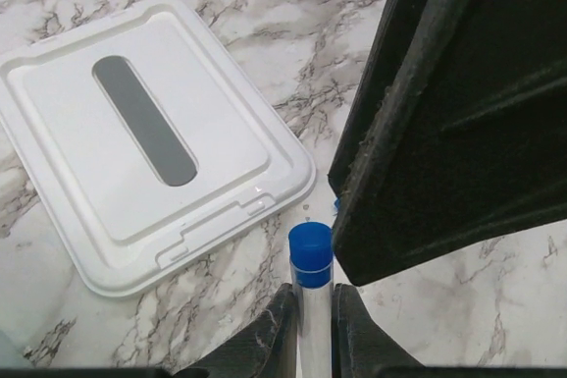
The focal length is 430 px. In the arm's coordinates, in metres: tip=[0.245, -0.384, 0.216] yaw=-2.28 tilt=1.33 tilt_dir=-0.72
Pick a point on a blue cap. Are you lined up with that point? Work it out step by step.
Blue cap: at (311, 258)
Going straight down, the gripper lands at: (319, 294)
Offset right in the image: about -0.004 m
Offset up in the image: about -0.002 m
Image right, in the arm's axes = (cos(yaw), sin(yaw)) = (cos(-2.28), sin(-2.28)) = (-0.651, -0.759)
Image up, in the arm's axes = (-sin(yaw), cos(yaw)) = (0.759, -0.651)
Move = offset right * image right + offset up * image up = -0.004 * (-0.651, -0.759) + (-0.002) * (0.759, -0.651) = (0.001, 0.004) m
Target = tip + move = (0.245, -0.384) + (0.001, 0.004) = (0.246, -0.380) m
Length of the move = sqrt(0.001^2 + 0.004^2) = 0.004 m
Lined up (within 0.02 m)? 0.004 < 0.02, so yes
